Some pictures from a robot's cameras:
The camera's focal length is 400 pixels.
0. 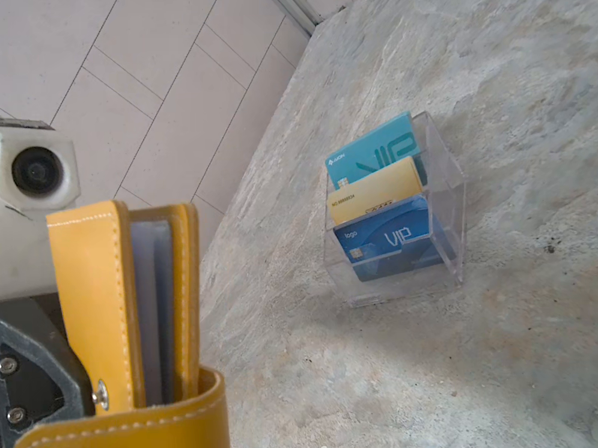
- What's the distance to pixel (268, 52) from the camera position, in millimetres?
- 840 mm
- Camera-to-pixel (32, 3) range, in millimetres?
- 609 mm
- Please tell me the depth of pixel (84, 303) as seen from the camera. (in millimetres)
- 115 mm
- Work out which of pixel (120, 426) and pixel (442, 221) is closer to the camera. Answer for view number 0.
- pixel (120, 426)
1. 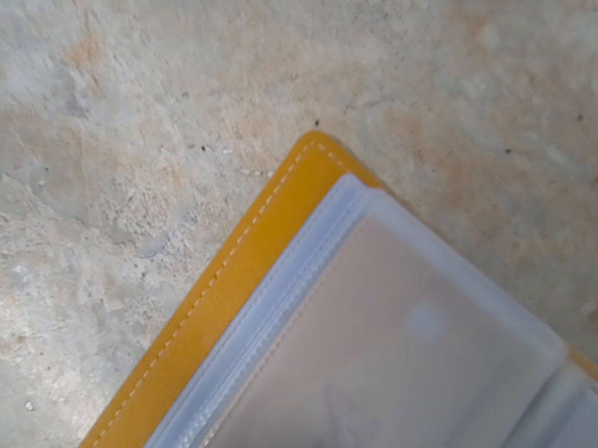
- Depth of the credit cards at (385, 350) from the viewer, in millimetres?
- 96 mm
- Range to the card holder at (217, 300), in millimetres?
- 102 mm
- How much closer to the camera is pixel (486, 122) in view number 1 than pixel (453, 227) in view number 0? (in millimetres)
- 214 mm
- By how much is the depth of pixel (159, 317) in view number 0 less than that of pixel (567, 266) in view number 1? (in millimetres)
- 22 mm
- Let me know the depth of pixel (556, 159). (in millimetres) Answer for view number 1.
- 124 mm
